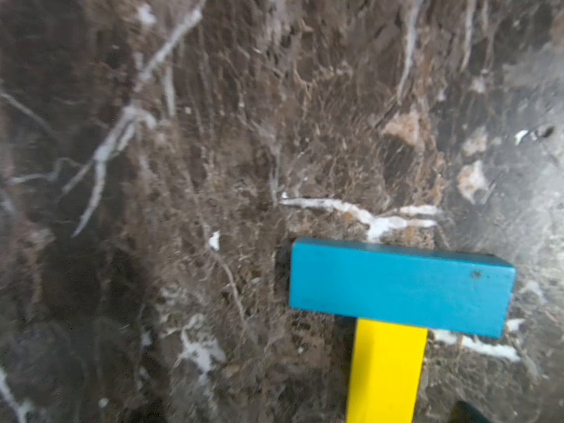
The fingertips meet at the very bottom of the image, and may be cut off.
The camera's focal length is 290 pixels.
Prompt: Project the fingertip-to-cyan block near (416, 287) vector onto the approach axis: how long is it? Answer in centimeters. Format: JSON
Response: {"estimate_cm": 4.0}

Prompt: Operator check: the yellow block near (388, 356) left or right of TCP? Format: JSON
Response: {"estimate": "right"}

Prompt: Is the cyan block near (416, 287) located at the right of the gripper, in this picture? Format: JSON
Response: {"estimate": true}

Prompt: In the hand cam, gripper up or down to aim squarely at the cyan block near (416, 287)? Format: JSON
Response: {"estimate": "up"}

Prompt: Estimate the camera's range to the yellow block near (388, 356). Answer in centimeters. Format: JSON
Response: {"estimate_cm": 13.2}

